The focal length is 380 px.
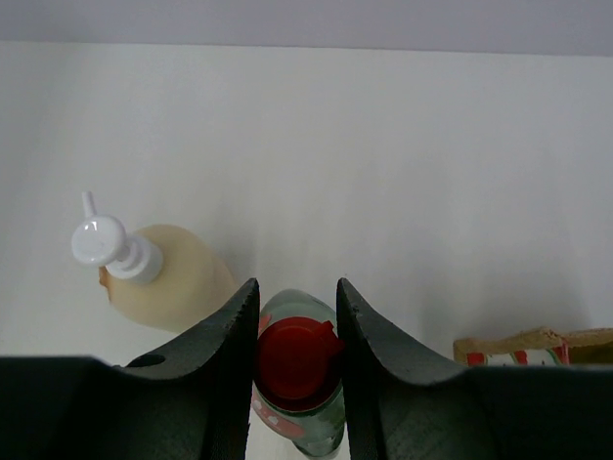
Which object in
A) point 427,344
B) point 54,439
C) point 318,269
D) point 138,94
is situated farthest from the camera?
point 138,94

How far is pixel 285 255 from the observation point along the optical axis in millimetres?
390

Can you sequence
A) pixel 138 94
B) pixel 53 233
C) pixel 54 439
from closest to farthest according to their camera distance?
pixel 54 439, pixel 53 233, pixel 138 94

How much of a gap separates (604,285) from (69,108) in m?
0.625

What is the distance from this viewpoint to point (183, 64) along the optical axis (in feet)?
1.595

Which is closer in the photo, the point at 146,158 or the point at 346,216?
the point at 346,216

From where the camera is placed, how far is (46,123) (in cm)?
46.9

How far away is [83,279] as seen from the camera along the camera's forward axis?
0.395 metres

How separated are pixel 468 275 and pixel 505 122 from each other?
187mm

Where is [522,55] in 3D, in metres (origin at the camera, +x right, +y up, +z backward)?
(0.260, 0.211, -0.457)

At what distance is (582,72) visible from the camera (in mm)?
443

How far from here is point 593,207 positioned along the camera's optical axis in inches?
15.23

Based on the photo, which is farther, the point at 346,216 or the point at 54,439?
the point at 346,216

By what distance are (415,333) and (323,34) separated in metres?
0.358

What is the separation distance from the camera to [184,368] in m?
0.069

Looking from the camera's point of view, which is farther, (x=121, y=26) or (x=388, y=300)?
(x=121, y=26)

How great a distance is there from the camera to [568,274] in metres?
0.366

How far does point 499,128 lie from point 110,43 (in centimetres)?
50.0

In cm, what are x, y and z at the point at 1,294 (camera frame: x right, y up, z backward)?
(-31.8, -6.7, -39.6)

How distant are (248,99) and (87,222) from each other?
299 millimetres

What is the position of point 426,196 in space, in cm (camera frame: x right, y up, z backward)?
(12.7, 3.5, -40.3)

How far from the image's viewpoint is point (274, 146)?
43.6cm

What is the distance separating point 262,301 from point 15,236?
11.32 inches
